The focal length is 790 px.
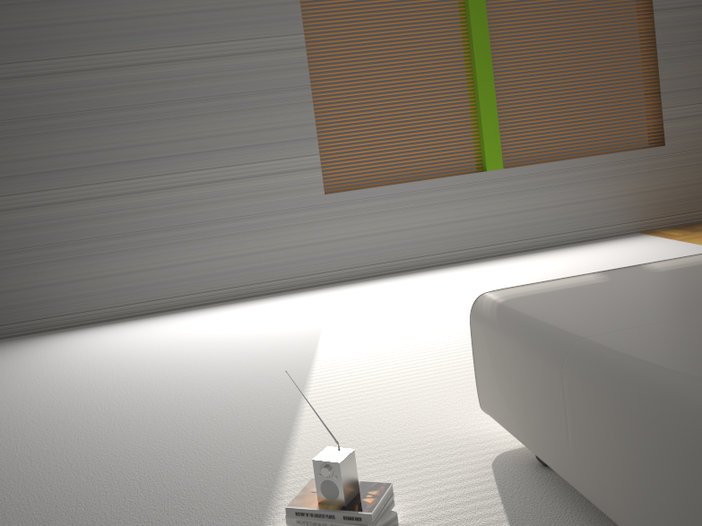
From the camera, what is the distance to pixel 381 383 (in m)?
3.58

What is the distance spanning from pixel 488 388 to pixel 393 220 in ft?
10.7

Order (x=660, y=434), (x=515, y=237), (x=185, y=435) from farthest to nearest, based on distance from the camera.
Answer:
(x=515, y=237)
(x=185, y=435)
(x=660, y=434)

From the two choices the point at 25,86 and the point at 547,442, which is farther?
the point at 25,86

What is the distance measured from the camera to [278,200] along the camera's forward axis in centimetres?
569

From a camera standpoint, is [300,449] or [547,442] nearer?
[547,442]

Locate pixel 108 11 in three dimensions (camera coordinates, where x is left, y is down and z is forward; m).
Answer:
(1.65, -1.71, 5.24)

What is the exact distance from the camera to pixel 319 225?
19.0 feet

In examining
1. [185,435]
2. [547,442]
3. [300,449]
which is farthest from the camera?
[185,435]

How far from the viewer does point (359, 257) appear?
19.3 feet

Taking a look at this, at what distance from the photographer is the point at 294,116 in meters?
5.63

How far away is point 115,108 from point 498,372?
373 cm

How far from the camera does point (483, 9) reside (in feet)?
19.1

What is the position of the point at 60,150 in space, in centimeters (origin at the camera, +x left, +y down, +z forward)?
(197, -76, 531)

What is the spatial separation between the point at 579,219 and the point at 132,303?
11.3 feet

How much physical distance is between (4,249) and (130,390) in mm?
2005

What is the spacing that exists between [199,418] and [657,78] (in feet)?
16.1

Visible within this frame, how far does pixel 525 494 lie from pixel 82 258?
12.8 ft

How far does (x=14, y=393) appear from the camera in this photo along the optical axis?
4116mm

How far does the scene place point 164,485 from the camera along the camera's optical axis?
2.81 meters

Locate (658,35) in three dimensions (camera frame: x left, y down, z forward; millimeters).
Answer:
(-2433, -1799, 6164)

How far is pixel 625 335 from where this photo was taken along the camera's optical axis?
2.10 meters

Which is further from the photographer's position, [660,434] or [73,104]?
[73,104]
